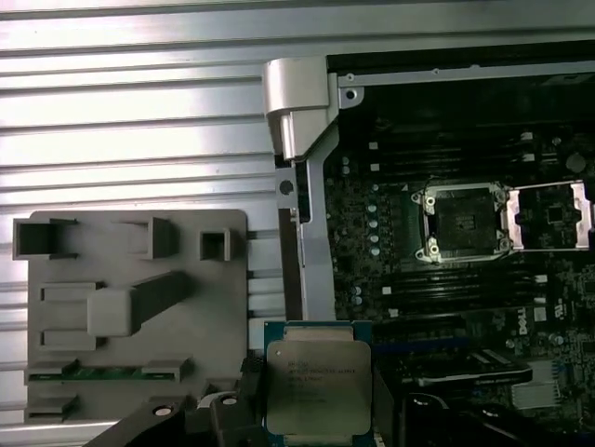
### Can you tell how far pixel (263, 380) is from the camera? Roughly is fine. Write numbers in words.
fifteen centimetres

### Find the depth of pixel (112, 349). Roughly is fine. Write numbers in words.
thirty-six centimetres

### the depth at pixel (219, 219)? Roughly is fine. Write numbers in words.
thirty-seven centimetres

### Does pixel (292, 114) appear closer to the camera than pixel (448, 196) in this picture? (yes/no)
yes

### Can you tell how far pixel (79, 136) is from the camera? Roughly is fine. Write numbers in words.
thirty-eight centimetres

